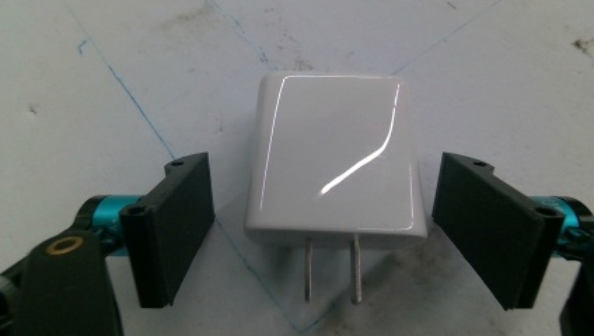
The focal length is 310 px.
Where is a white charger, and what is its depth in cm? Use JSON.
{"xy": [335, 186], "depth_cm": 8.1}
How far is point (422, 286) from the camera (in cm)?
9.6
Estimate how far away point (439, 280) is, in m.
0.097
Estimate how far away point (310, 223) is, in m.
0.077
